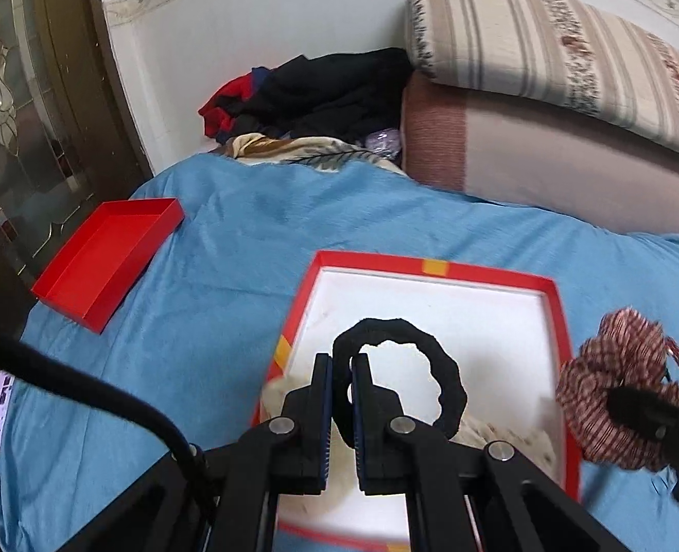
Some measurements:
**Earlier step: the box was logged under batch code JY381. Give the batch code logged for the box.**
JY381

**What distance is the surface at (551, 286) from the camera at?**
28.1 cm

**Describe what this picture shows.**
A black gripper holds a black fabric ring over a white box with a red rim on a blue sheet, with cushions and a pile of fabric behind.

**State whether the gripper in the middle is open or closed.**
Mostly closed

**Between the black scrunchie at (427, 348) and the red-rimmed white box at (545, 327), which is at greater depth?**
the red-rimmed white box

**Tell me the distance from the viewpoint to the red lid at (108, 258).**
41.0 cm

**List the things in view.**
Black gripper, black fabric ring, red-rimmed white box, red tray, checked scrunchie, blue sheet, cushions and a pile of fabric.

